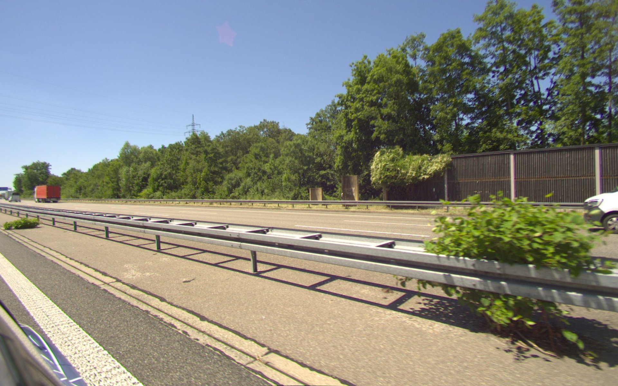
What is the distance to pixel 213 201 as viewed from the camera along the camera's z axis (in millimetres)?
38365

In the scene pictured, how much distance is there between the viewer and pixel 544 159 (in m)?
19.0

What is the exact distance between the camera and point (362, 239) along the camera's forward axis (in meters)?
9.73

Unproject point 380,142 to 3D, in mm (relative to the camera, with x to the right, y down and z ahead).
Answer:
(6588, -4163, 27851)

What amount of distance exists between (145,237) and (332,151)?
27810 mm

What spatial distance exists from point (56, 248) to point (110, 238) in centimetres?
187

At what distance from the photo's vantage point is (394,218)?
59.4 ft

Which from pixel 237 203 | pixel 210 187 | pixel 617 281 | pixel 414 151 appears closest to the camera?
pixel 617 281

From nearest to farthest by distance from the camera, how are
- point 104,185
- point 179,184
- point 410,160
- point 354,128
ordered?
point 410,160
point 354,128
point 179,184
point 104,185

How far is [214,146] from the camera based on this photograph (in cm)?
5740

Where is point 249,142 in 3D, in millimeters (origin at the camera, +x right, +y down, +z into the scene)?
(-12400, -10711, 72287)

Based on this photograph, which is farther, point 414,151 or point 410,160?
point 414,151

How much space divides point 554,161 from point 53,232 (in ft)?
84.5

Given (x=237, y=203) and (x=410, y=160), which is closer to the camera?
(x=410, y=160)

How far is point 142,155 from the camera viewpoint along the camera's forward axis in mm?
62750

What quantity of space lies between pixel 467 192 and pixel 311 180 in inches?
720

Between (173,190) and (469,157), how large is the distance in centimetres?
4710

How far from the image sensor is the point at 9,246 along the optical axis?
9880 mm

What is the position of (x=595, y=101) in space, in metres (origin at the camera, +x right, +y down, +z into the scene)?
(16.54, -5.02, 18.25)

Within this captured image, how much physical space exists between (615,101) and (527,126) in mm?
4842

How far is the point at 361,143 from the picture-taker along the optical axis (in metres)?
27.9

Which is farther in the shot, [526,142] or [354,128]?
[354,128]

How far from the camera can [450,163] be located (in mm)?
22420
